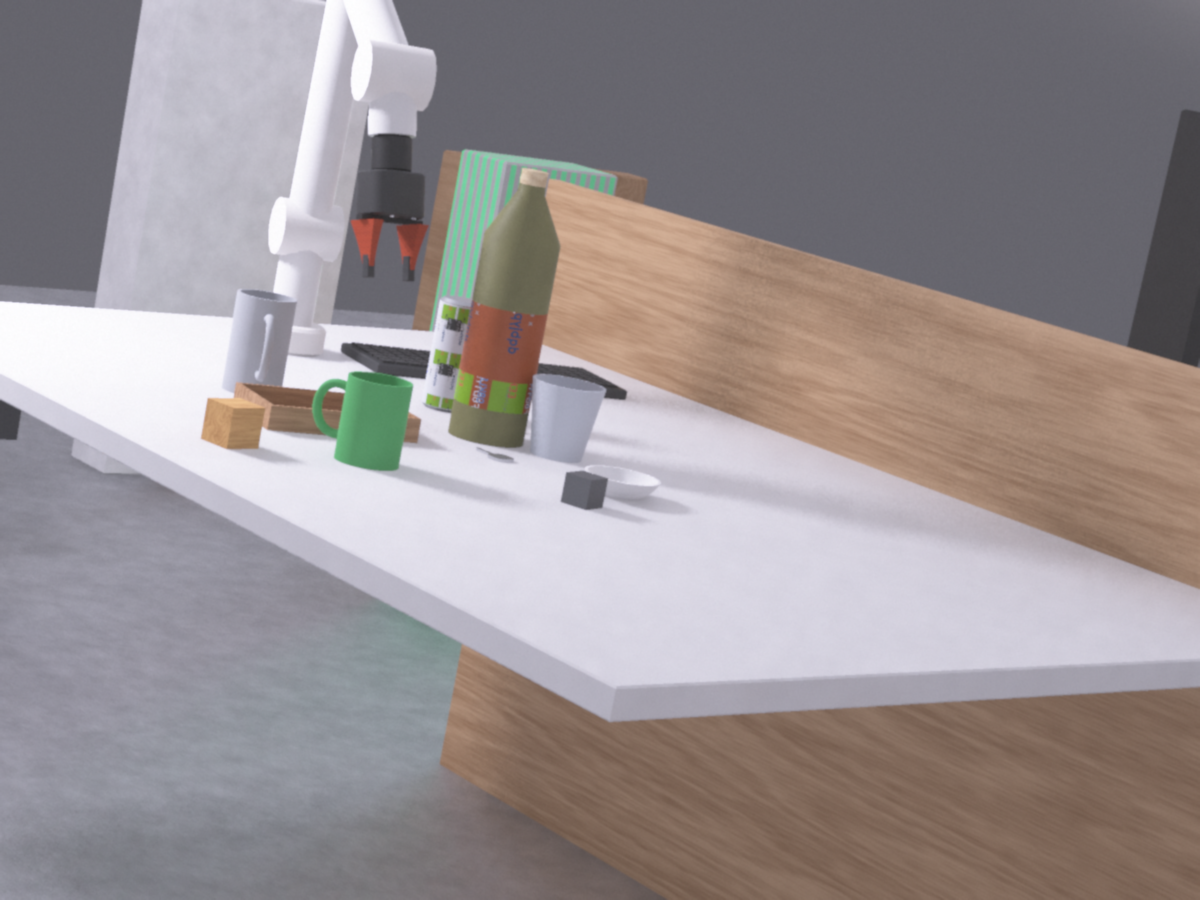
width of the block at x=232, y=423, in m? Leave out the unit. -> 0.06
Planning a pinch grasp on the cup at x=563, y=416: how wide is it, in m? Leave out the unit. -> 0.07
